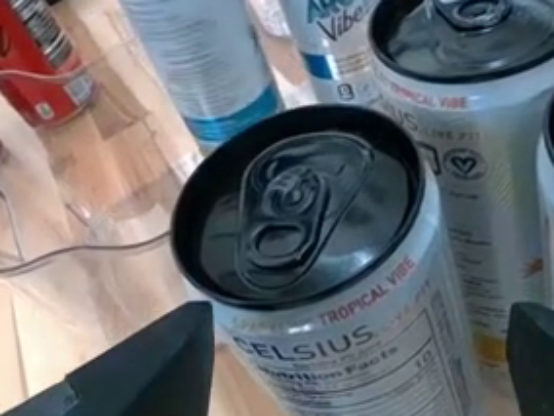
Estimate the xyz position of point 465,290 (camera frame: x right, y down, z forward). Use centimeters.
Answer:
(5.9, 2.6, 19.6)

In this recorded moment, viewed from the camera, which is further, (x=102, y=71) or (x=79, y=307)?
(x=102, y=71)

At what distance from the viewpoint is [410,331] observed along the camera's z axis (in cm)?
12.8

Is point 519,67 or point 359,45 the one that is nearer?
point 519,67

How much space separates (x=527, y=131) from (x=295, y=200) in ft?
0.187

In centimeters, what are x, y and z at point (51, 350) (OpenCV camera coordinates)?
(-12.1, 7.7, 34.3)

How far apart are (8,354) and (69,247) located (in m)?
0.075

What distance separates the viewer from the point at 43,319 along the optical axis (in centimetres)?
36.2

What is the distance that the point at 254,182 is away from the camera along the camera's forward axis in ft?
0.458

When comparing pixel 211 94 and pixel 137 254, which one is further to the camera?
pixel 137 254

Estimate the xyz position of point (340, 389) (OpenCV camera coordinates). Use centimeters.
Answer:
(1.4, 3.8, 13.3)

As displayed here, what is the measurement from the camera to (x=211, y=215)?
0.138m

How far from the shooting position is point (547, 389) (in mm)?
89

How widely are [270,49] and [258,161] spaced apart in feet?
1.138

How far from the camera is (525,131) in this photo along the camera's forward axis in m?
0.142

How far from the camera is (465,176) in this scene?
0.157 metres

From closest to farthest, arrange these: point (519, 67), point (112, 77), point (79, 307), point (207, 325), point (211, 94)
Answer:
point (207, 325) → point (519, 67) → point (211, 94) → point (79, 307) → point (112, 77)

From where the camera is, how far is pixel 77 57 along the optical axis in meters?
0.496

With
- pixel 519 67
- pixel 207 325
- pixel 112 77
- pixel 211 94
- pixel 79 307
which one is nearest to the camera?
pixel 207 325

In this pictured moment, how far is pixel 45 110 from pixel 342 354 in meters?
0.426

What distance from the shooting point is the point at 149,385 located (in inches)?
2.93

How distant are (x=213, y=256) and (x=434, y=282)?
0.148 ft

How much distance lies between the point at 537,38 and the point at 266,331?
89 millimetres
